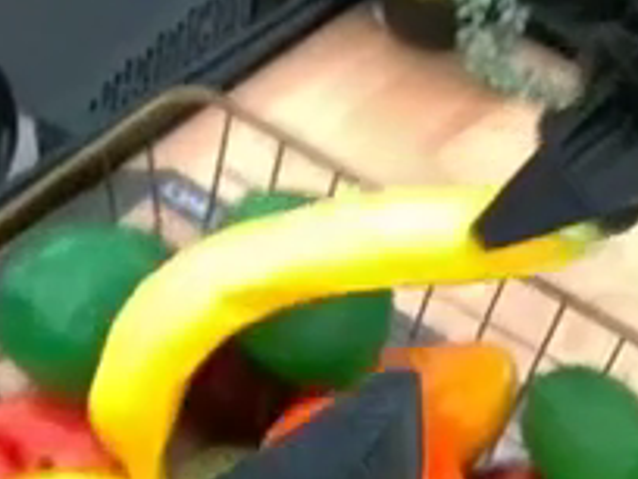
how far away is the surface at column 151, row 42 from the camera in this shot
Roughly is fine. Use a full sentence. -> Measured from the camera, the surface at column 151, row 42 is 110 cm away.
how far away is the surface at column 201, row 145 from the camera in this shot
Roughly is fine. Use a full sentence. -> Measured from the camera, the surface at column 201, row 145 is 62 cm away.
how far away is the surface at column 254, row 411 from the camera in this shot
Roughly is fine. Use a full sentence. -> Measured from the camera, the surface at column 254, row 411 is 44 cm away.
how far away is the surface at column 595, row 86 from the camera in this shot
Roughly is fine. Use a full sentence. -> Measured from the camera, the surface at column 595, row 86 is 32 cm away.
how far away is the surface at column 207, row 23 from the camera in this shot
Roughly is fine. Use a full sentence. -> Measured from the camera, the surface at column 207, row 23 is 113 cm away.
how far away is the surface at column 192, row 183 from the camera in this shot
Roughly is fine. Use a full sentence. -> Measured from the camera, the surface at column 192, row 183 is 60 cm away.
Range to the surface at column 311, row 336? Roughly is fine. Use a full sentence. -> Along the camera's viewing axis, the surface at column 311, row 336 is 40 cm out.
